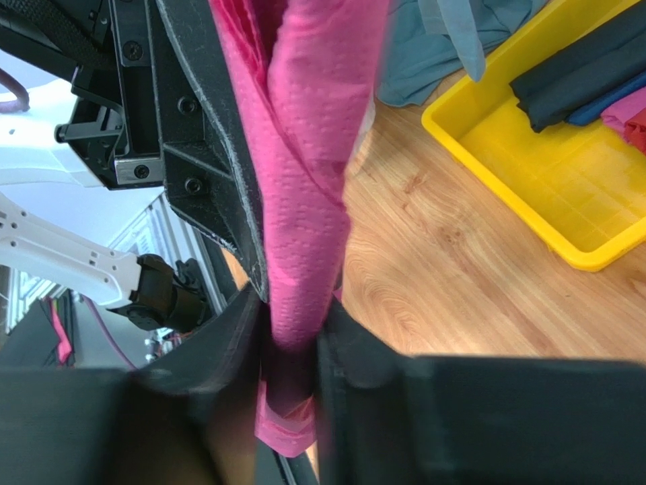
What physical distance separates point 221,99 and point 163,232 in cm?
73.6

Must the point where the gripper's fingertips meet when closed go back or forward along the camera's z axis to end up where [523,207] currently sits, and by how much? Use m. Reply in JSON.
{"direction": "forward", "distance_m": 0.257}

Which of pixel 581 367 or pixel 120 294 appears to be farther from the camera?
pixel 120 294

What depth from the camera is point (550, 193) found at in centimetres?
45.9

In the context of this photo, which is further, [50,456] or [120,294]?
[120,294]

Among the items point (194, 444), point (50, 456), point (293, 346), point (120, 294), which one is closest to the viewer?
point (50, 456)

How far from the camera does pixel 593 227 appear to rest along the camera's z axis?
42.5 cm

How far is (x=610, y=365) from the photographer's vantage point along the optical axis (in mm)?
36

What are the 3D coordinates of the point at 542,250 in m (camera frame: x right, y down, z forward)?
(0.213, 0.008, 0.443)

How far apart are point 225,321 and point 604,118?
0.468 metres

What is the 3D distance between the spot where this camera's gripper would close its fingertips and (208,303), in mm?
536

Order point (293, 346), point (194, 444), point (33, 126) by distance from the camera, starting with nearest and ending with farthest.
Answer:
point (194, 444) → point (293, 346) → point (33, 126)

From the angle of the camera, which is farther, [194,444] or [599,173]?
[599,173]

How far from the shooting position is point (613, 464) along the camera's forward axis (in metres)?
0.031

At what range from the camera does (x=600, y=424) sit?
0.033 metres

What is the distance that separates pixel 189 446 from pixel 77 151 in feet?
0.869

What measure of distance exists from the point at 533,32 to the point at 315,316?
0.503m

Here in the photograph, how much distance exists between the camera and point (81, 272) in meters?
0.465

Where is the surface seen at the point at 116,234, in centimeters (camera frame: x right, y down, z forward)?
(-43.9, -1.6, 88.3)

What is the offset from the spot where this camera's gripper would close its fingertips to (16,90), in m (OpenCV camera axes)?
(-0.194, -0.120, 0.125)

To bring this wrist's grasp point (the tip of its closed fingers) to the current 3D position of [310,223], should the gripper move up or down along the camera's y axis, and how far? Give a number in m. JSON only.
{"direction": "up", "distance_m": 0.021}

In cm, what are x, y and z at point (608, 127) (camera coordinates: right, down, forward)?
(28.2, -11.4, 45.4)

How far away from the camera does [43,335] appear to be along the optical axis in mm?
836

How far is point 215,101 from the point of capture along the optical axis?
0.119 m

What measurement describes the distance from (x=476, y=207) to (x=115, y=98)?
387 mm

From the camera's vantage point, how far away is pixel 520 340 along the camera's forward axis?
421mm

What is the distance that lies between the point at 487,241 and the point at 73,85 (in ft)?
1.331
